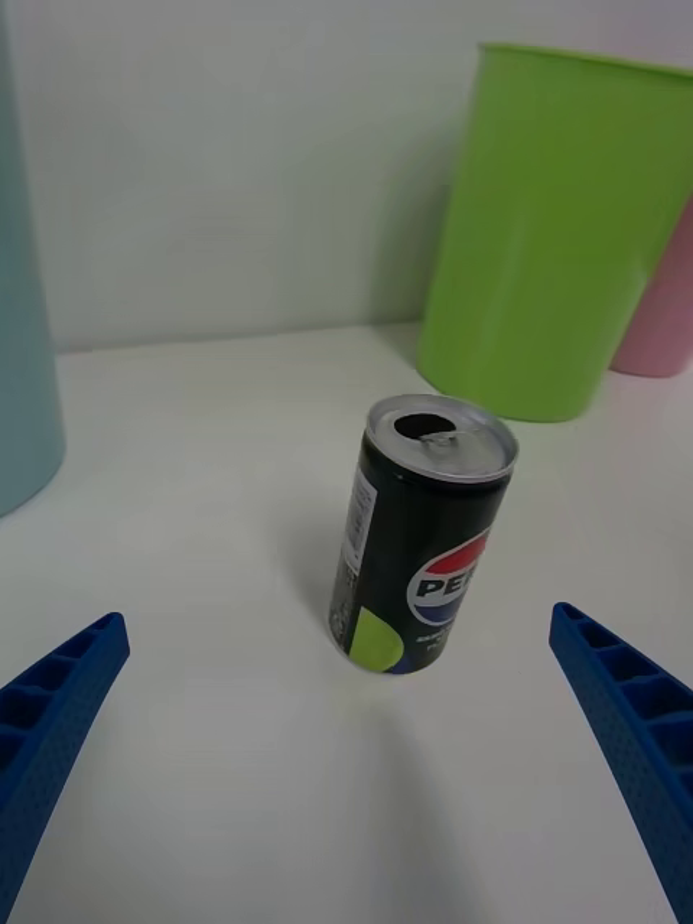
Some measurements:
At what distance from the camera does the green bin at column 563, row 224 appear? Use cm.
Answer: 34.6 cm.
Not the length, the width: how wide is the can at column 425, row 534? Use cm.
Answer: 4.9 cm.
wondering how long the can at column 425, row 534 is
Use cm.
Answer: 11.3 cm.
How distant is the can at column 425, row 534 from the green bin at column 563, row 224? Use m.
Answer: 0.257 m.
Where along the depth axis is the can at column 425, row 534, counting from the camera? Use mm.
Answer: 186 mm.
